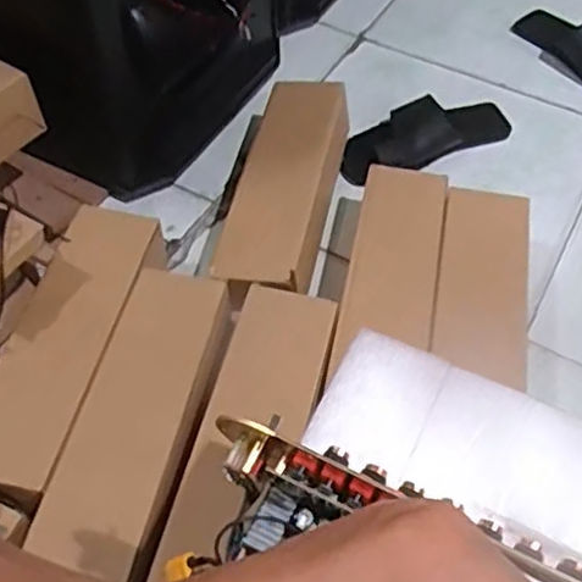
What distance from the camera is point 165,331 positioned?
73.5cm

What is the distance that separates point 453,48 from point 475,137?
21.8cm

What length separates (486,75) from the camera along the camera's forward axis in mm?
1076

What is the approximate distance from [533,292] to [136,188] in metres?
0.48

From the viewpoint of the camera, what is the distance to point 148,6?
89.4 centimetres

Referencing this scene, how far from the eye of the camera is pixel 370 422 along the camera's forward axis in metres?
0.41

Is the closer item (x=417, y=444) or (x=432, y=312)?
(x=417, y=444)

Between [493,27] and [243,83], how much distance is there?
0.43 metres

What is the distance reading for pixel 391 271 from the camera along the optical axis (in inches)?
29.79

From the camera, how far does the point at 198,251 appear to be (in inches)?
34.76

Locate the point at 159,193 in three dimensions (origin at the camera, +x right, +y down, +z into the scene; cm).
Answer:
(-16.2, -12.0, 92.6)

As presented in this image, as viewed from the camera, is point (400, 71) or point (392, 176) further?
point (400, 71)

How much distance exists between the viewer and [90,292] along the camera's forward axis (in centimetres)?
75.2

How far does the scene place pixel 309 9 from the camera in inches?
43.83

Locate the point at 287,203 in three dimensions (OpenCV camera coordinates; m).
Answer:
(-0.004, -0.095, 0.811)

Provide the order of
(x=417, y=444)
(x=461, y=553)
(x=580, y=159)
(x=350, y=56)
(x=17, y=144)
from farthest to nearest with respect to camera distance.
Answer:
(x=350, y=56), (x=580, y=159), (x=17, y=144), (x=417, y=444), (x=461, y=553)

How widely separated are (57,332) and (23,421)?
0.307ft

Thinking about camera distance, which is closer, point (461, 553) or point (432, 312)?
point (461, 553)

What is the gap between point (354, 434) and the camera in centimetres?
40.1

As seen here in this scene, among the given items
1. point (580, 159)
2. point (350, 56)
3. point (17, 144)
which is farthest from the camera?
point (350, 56)

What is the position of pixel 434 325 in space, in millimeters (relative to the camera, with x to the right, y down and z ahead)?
(139, 33, 727)

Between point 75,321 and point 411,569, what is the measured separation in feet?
2.08

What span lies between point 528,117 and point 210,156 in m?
0.44
